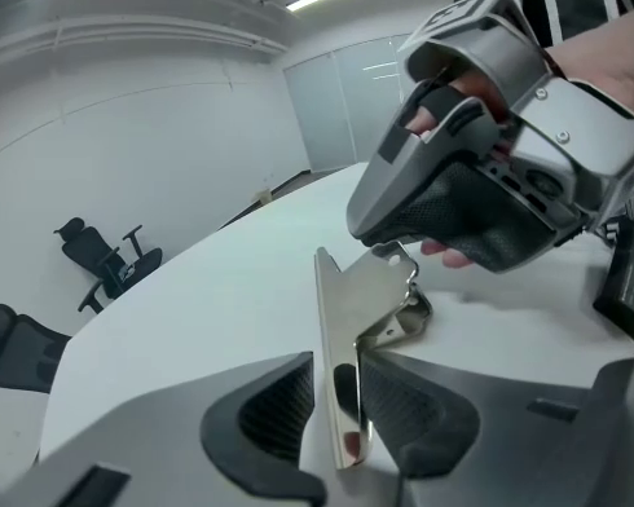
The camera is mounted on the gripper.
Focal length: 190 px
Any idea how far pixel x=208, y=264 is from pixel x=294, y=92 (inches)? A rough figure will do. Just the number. 179
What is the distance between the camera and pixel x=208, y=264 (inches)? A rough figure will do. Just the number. 11
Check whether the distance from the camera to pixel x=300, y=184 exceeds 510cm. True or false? false
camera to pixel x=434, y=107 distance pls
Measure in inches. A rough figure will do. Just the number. 3
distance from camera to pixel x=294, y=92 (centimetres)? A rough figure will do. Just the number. 339
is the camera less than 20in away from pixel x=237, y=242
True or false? true
